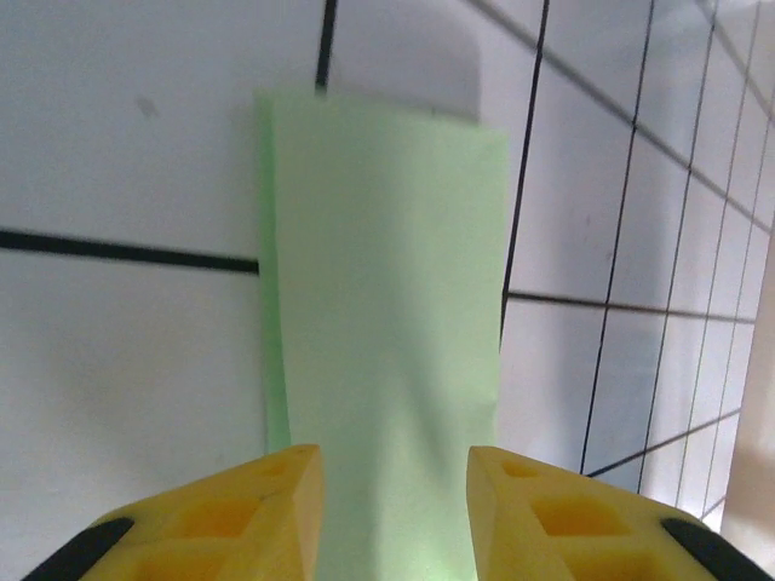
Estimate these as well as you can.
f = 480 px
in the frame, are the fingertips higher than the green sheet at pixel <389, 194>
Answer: No.
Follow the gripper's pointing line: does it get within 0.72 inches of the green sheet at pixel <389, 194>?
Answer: No
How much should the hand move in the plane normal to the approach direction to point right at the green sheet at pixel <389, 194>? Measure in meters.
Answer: It's 0.001 meters left and 0.034 meters up in the gripper's frame.
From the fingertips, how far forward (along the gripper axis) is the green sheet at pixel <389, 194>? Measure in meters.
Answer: 0.078 meters in the pointing direction.
